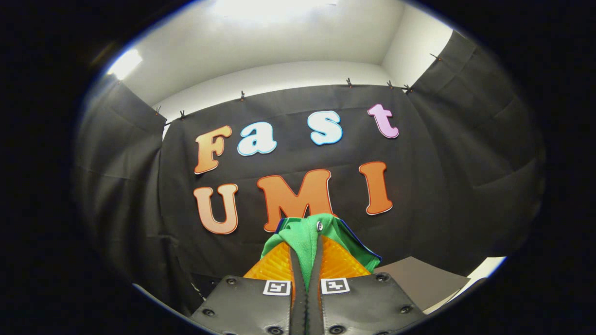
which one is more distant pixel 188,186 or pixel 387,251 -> Pixel 188,186
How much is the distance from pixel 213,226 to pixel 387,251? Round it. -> 98cm
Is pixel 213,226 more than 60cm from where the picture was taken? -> Yes
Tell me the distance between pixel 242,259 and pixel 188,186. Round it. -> 63cm
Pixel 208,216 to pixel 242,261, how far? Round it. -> 36cm
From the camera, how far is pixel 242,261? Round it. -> 70cm
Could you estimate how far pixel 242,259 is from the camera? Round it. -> 70cm
